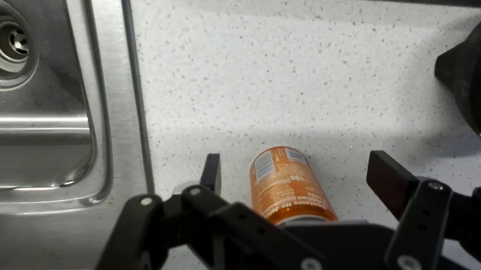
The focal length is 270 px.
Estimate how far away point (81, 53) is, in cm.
22.4
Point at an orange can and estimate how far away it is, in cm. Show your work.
Location: (287, 181)
Opposite edges: (250, 187), (318, 182)
Size in the image = sqrt((318 - 250)**2 + (187 - 182)**2) = 68 px
Actual size ~ 5.2 cm
Depth = focal length * actual size / size in the image = 270 * 5.2 / 68 = 20.6 cm
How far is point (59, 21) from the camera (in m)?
0.332
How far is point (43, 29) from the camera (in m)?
0.336
